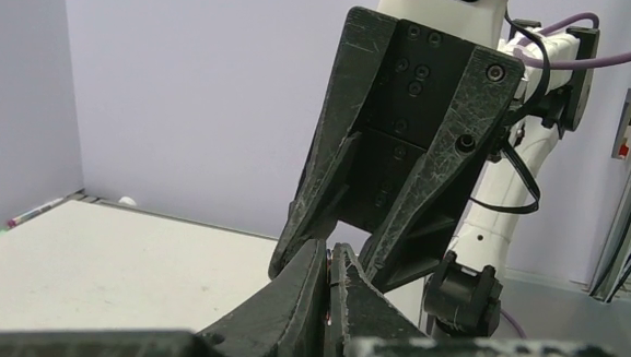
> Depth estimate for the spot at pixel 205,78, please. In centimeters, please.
Looks like 89.6 cm.
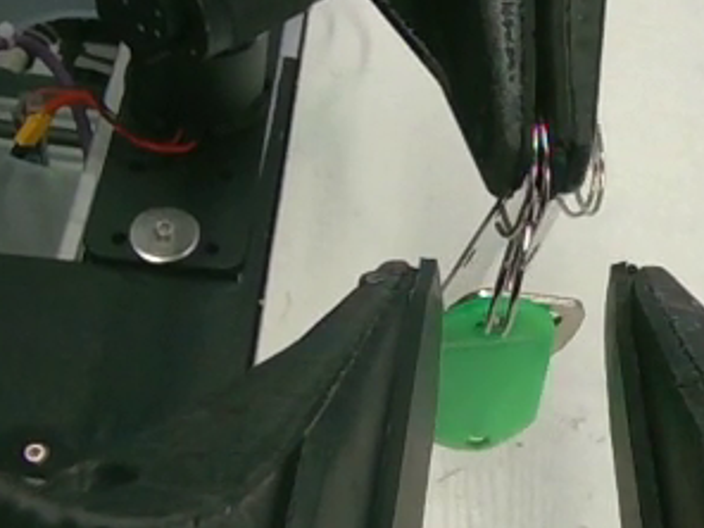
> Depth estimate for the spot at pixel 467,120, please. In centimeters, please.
Looks like 15.8 cm.
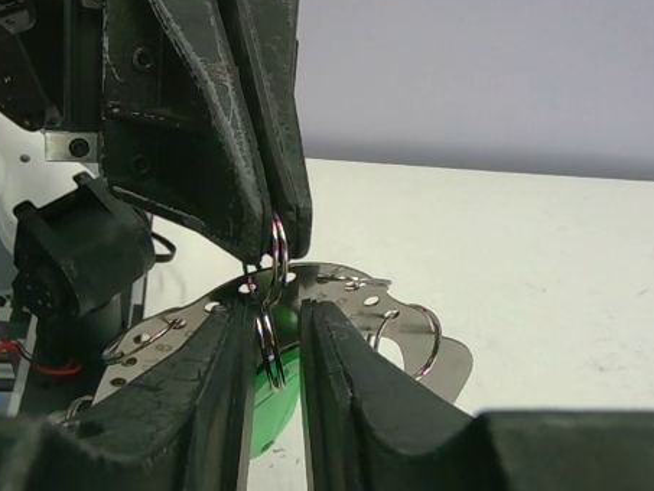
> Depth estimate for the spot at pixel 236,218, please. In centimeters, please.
Looks like 13.1 cm.
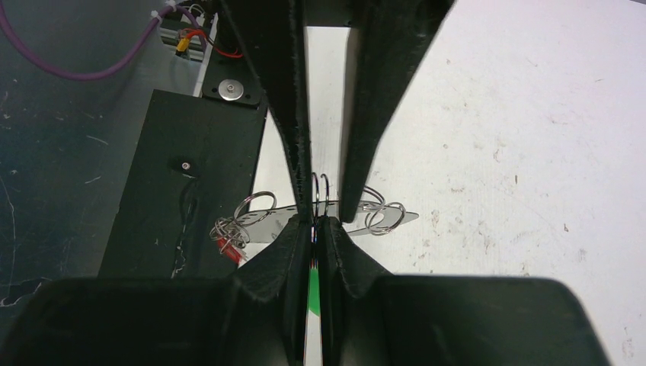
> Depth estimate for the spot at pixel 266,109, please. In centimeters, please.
Looks like 40.4 cm.
